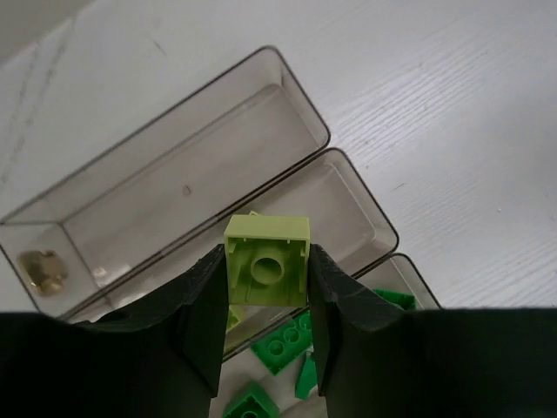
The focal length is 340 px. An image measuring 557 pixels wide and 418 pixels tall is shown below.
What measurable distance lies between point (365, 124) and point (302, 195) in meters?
0.077

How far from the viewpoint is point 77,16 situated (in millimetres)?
285

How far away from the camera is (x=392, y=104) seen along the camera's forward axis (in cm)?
27.4

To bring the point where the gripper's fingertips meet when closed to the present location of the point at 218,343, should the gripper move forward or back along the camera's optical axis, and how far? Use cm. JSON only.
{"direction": "back", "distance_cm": 3.5}

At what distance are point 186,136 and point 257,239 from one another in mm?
174

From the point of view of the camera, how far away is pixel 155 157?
0.282m

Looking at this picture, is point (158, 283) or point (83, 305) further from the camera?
point (158, 283)

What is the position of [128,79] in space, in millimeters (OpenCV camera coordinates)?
(-128, -112, 283)

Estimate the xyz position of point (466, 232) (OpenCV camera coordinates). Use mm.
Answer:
(149, 15, 272)

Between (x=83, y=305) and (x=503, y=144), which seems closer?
(x=83, y=305)

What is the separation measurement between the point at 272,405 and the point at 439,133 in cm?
25.5

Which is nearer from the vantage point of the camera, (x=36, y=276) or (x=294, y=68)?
(x=36, y=276)

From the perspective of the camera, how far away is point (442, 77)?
0.272m

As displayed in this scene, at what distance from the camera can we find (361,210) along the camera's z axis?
0.276m

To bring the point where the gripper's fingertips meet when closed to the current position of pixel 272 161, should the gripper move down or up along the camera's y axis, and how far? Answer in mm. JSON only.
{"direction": "up", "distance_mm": 59}

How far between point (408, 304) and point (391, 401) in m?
0.234

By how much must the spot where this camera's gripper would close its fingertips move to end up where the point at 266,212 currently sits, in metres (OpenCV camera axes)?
(-0.006, -0.017, 0.130)

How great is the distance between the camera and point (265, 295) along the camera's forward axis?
0.140 metres

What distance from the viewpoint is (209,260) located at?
120mm

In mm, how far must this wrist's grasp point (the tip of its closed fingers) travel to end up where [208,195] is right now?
146

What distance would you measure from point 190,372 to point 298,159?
21.4 cm

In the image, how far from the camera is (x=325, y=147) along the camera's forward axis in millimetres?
276

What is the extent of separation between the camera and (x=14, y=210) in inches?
11.36

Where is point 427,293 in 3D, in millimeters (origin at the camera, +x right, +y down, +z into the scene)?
(118, 64, 273)

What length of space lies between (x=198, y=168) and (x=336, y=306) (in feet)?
0.740
